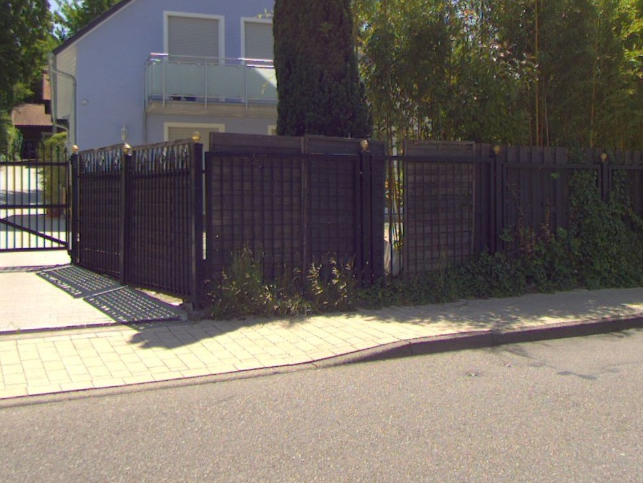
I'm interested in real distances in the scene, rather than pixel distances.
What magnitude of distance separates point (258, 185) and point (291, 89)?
182 cm

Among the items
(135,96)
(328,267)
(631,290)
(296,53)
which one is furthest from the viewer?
(135,96)

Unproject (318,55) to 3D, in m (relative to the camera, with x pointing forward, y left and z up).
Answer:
(8.58, 0.05, 2.37)

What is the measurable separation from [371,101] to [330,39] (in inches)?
55.0

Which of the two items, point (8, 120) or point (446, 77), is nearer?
point (446, 77)

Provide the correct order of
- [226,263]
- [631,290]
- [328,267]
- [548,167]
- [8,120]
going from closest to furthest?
1. [226,263]
2. [328,267]
3. [631,290]
4. [548,167]
5. [8,120]

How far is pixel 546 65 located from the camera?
10.1 m

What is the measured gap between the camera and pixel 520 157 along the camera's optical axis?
964cm

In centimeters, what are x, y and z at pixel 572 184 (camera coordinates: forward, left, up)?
(1007, -374, 83)

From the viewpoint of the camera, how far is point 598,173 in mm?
10254

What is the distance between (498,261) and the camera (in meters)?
9.21

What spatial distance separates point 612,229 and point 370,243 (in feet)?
14.2

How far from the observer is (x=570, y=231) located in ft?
33.2

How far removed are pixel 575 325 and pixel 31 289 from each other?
640 centimetres

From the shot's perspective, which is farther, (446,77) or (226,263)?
(446,77)

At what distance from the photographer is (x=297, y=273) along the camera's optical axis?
7787 millimetres

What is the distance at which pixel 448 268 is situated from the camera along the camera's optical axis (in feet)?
29.1

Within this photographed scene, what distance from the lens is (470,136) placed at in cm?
966

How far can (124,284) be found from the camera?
836 cm

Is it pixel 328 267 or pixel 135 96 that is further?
pixel 135 96

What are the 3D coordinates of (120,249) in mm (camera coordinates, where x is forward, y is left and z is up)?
(8566, 2662, -106)

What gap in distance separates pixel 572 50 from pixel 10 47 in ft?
161

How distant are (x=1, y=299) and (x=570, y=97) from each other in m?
8.47
